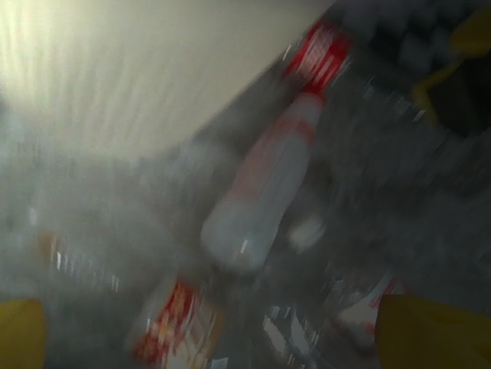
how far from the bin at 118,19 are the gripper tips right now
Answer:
14.1 centimeters
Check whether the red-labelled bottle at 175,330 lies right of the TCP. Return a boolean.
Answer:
False
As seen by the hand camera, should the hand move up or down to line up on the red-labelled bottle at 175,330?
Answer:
Down
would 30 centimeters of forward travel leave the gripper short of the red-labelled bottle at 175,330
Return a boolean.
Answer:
False
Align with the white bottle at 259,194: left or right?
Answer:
Right
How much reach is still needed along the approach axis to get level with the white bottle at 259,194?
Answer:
23.4 centimeters
